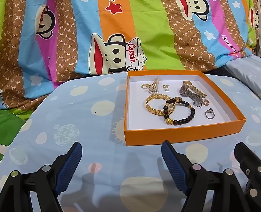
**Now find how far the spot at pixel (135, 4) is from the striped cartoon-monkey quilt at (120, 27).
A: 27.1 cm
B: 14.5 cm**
B

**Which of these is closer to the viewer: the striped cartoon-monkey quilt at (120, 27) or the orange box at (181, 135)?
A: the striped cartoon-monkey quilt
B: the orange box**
B

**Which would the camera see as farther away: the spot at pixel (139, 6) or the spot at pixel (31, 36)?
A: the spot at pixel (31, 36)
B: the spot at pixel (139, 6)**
B

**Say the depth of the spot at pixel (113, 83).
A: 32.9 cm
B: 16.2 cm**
A

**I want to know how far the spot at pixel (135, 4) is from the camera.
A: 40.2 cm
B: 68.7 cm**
A

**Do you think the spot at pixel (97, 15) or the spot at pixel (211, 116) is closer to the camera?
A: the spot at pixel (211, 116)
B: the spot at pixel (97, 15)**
A

